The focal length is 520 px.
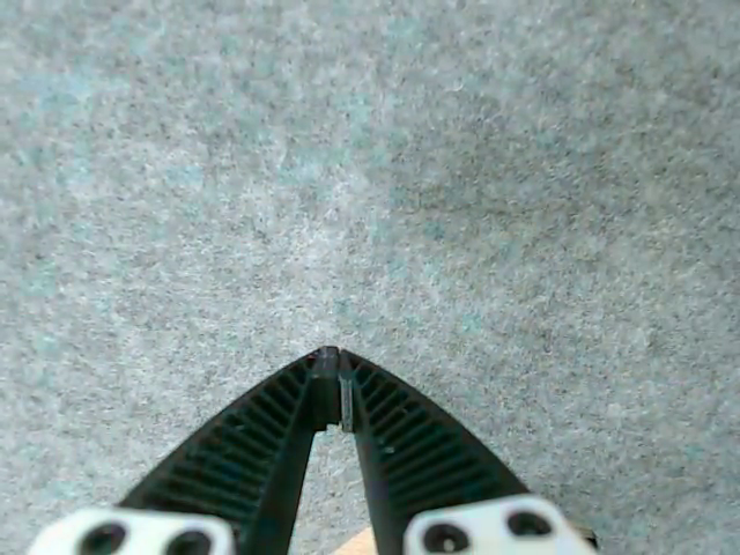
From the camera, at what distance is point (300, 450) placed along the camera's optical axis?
106 mm

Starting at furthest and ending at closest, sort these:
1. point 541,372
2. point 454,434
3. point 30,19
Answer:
point 541,372, point 30,19, point 454,434

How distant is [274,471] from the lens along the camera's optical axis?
0.296 feet

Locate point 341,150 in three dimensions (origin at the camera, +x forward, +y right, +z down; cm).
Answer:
(14.9, -0.5, -3.5)

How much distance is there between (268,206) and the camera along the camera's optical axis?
6.16 inches

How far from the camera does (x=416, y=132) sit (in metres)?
0.147

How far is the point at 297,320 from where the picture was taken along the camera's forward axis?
172 millimetres

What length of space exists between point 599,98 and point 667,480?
5.78 inches

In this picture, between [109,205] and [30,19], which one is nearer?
[30,19]

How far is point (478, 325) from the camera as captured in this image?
6.78 inches

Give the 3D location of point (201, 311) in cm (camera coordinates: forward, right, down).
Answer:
(17.1, -5.1, 1.2)

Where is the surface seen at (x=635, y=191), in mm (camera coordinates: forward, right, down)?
(153, 80, -24)

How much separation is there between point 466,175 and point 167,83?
0.086m

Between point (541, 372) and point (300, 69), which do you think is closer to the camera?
point (300, 69)

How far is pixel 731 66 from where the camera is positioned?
13.9cm

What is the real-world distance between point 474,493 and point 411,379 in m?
0.099

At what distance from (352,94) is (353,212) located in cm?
3.3

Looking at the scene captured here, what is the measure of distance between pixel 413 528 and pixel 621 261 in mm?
121

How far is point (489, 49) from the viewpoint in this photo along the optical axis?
5.45 inches

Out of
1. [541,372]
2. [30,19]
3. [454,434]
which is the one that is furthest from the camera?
[541,372]

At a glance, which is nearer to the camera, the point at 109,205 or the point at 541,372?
the point at 109,205

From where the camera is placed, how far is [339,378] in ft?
0.383

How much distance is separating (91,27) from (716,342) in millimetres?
209
